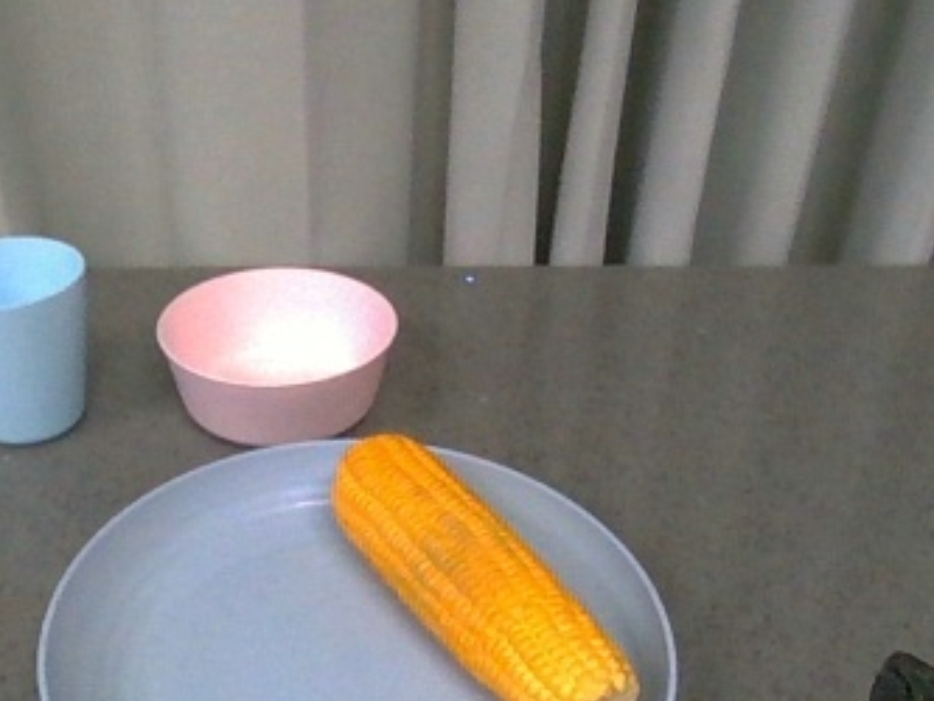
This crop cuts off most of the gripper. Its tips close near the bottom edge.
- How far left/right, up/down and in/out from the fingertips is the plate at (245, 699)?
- left by 3.3 cm, down by 21.7 cm, forward by 23.0 cm
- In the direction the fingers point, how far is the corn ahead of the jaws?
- around 26.1 cm
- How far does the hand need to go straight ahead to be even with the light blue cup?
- around 39.7 cm
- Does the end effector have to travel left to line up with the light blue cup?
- yes
